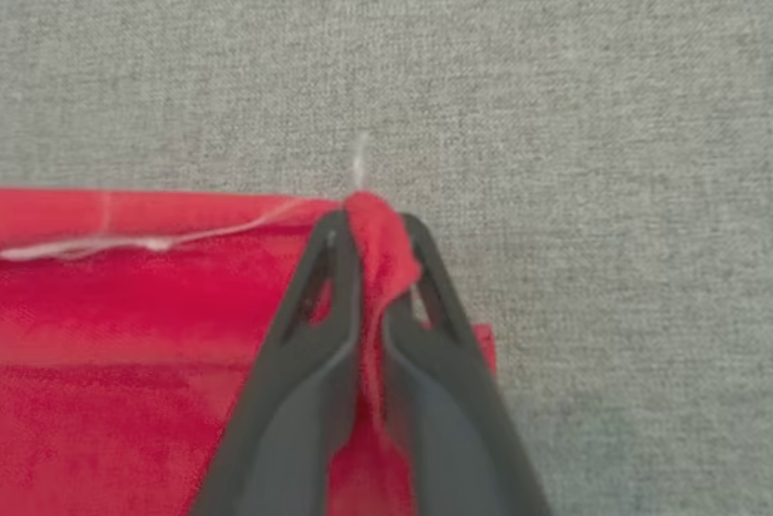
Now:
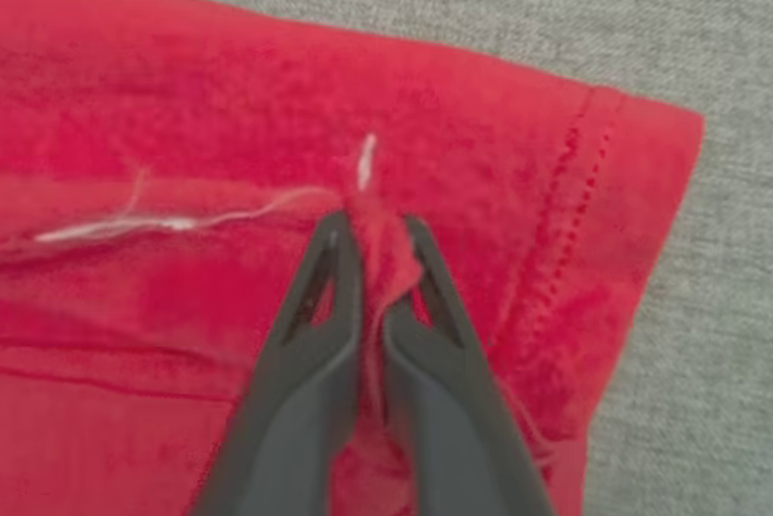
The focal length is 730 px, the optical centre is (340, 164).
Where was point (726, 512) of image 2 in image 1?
out of view
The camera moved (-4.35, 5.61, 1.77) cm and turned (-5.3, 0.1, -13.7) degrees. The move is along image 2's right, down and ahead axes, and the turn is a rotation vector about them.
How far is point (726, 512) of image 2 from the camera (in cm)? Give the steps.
Match in image 1: out of view, so can't triangulate
Estimated depth ≈ 11.5 cm
